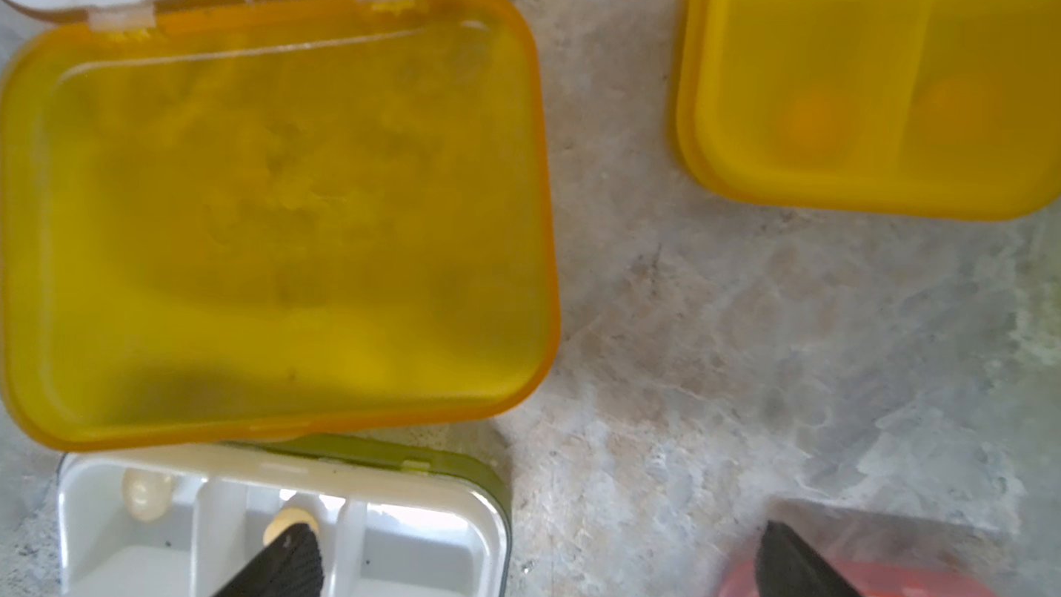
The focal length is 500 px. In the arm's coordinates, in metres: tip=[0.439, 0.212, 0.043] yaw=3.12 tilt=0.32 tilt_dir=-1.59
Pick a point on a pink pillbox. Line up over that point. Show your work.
Pink pillbox: pixel (917, 595)
Going straight down, the gripper lands at: (532, 469)
Offset right in the image ≈ 0.091 m
Offset up in the image ≈ -0.025 m
Image right, in the arm's axes = (cos(yaw), sin(yaw)) = (cos(3.12), sin(3.12)) = (-1.000, 0.022)
Image up, in the arm's axes = (-sin(yaw), cos(yaw)) = (-0.022, -1.000)
Move = offset right × image right + offset up × image up = 0.091 × (-1.000, 0.022) + (-0.025) × (-0.022, -1.000) = (-0.090, 0.027) m
Target = tip + move = (0.439, 0.212) + (-0.090, 0.027) = (0.349, 0.239) m
Distance to move = √((-0.090)² + 0.027²) = 0.094 m
Already lined up (within 0.02 m)? 0.094 ≥ 0.02, so no
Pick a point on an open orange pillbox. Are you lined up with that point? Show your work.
Open orange pillbox: pixel (271, 221)
Going straight down, the gripper lands at: (532, 469)
Offset right in the image ≈ -0.056 m
Offset up in the image ≈ 0.057 m
Image right, in the arm's axes = (cos(yaw), sin(yaw)) = (cos(3.12), sin(3.12)) = (-1.000, 0.022)
Image up, in the arm's axes = (-sin(yaw), cos(yaw)) = (-0.022, -1.000)
Move = offset right × image right + offset up × image up = -0.056 × (-1.000, 0.022) + 0.057 × (-0.022, -1.000) = (0.055, -0.058) m
Target = tip + move = (0.439, 0.212) + (0.055, -0.058) = (0.494, 0.154) m
Distance to move = √(0.055² + (-0.058)²) = 0.080 m
Lined up (within 0.02 m)? 0.080 ≥ 0.02, so no
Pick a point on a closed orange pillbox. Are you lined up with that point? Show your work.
Closed orange pillbox: pixel (917, 5)
Going straight down, the gripper lands at: (532, 469)
Offset right in the image ≈ 0.067 m
Offset up in the image ≈ 0.093 m
Image right, in the arm's axes = (cos(yaw), sin(yaw)) = (cos(3.12), sin(3.12)) = (-1.000, 0.022)
Image up, in the arm's axes = (-sin(yaw), cos(yaw)) = (-0.022, -1.000)
Move = offset right × image right + offset up × image up = 0.067 × (-1.000, 0.022) + 0.093 × (-0.022, -1.000) = (-0.069, -0.092) m
Target = tip + move = (0.439, 0.212) + (-0.069, -0.092) = (0.370, 0.120) m
Distance to move = √((-0.069)² + (-0.092)²) = 0.115 m
Lined up (within 0.02 m)? 0.115 ≥ 0.02, so no
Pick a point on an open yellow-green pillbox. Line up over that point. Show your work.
Open yellow-green pillbox: pixel (417, 559)
Going straight down, the gripper lands at: (532, 469)
Offset right in the image ≈ -0.029 m
Offset up in the image ≈ -0.022 m
Image right, in the arm's axes = (cos(yaw), sin(yaw)) = (cos(3.12), sin(3.12)) = (-1.000, 0.022)
Image up, in the arm's axes = (-sin(yaw), cos(yaw)) = (-0.022, -1.000)
Move = offset right × image right + offset up × image up = -0.029 × (-1.000, 0.022) + (-0.022) × (-0.022, -1.000) = (0.029, 0.021) m
Target = tip + move = (0.439, 0.212) + (0.029, 0.021) = (0.468, 0.233) m
Distance to move = √(0.029² + 0.021²) = 0.036 m
Already lined up (within 0.02 m)? 0.036 ≥ 0.02, so no
